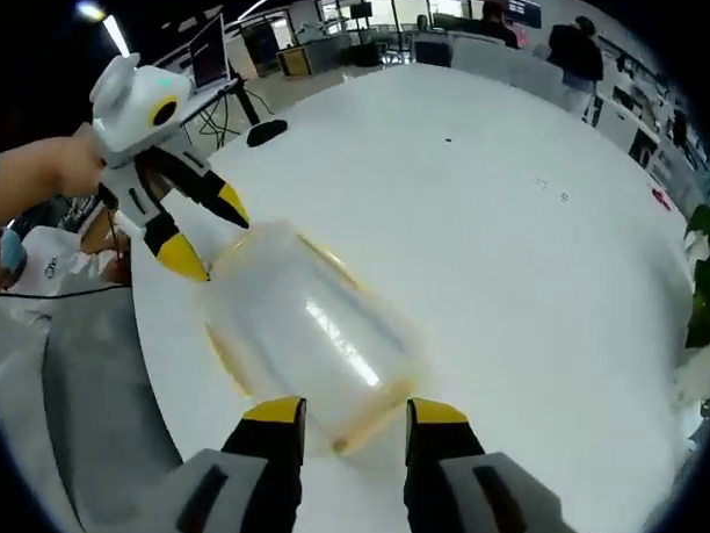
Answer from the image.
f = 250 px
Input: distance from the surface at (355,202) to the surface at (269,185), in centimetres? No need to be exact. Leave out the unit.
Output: 16
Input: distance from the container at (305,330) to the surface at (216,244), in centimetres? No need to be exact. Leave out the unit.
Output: 21
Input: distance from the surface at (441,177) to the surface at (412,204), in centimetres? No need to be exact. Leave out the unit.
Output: 7
